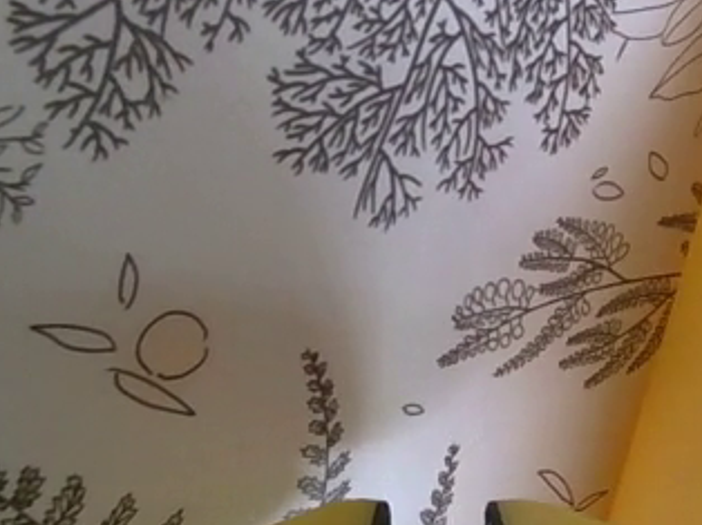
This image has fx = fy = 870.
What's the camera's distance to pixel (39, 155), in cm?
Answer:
7.6 centimeters
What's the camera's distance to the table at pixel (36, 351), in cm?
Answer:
8.1 centimeters
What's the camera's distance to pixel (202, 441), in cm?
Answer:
9.3 centimeters
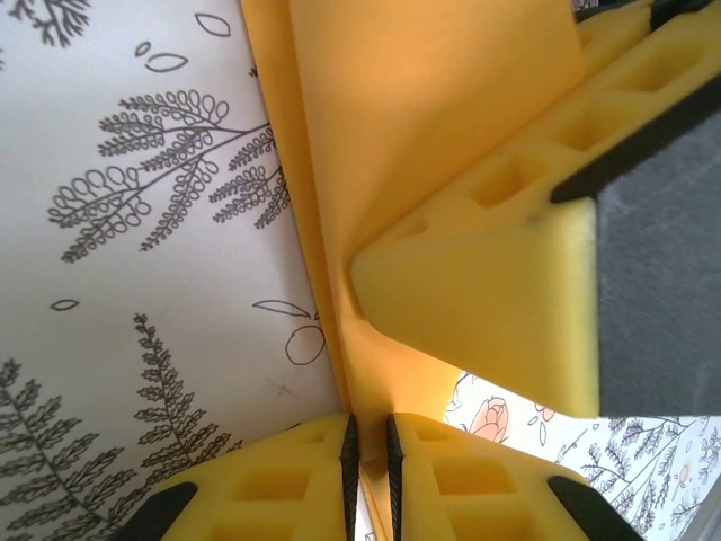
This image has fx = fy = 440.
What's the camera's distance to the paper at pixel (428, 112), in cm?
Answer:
7.1 centimeters
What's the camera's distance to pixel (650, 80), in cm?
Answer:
6.1 centimeters
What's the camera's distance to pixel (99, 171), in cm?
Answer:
6.4 centimeters
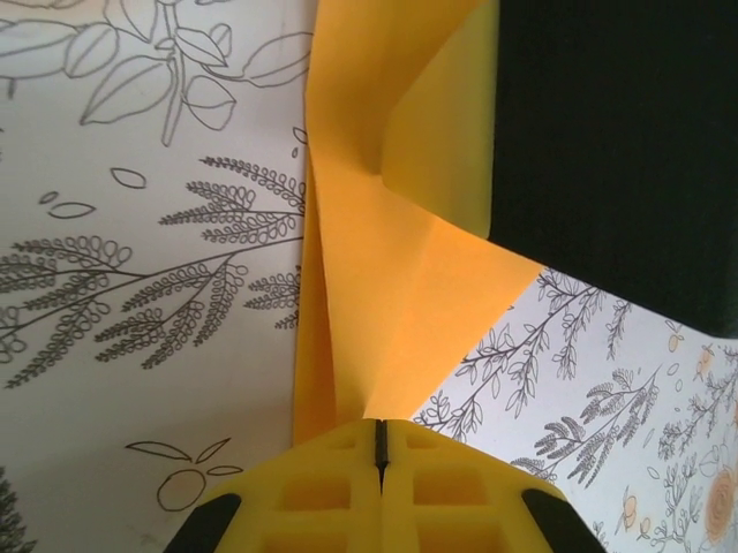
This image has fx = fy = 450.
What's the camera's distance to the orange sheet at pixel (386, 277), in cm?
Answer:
10.6 centimeters
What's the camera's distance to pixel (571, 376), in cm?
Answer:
15.7 centimeters
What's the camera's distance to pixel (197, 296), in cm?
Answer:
8.4 centimeters
